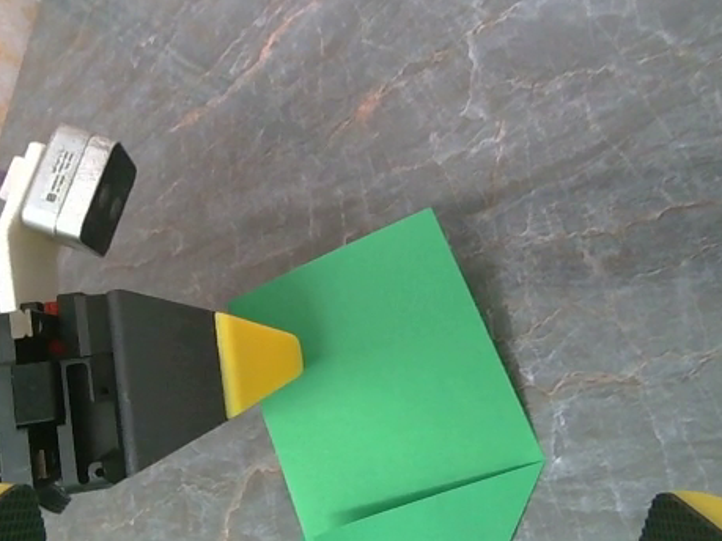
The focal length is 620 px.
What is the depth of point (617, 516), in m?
0.197
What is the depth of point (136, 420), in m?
0.192
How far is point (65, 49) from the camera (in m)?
0.636
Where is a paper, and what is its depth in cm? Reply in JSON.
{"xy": [403, 437], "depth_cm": 23.9}
